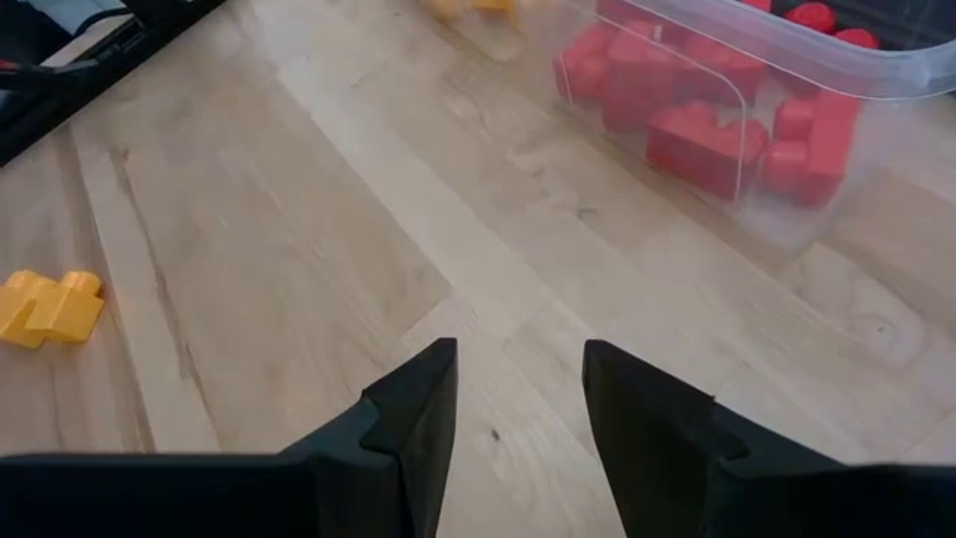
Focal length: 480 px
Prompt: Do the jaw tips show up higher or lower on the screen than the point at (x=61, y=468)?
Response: Higher

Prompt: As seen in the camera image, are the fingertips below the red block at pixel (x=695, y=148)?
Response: Yes

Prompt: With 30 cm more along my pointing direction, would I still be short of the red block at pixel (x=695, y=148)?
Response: No

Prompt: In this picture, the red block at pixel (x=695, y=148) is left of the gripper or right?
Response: Right

